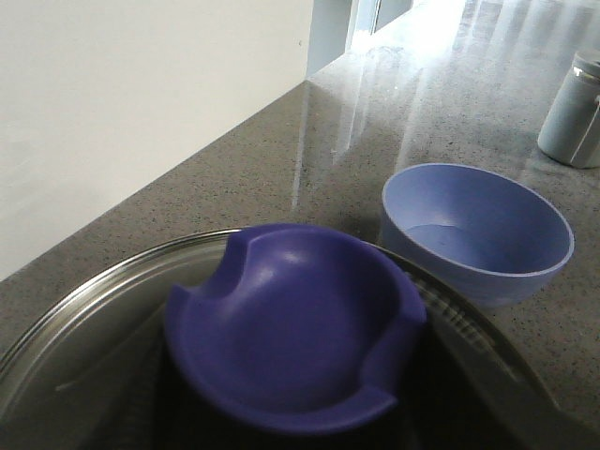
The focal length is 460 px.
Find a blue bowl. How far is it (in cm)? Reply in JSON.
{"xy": [465, 222], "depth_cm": 43.5}
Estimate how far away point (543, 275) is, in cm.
31.7
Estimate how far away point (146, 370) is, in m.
0.081
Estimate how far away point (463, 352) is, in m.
0.089
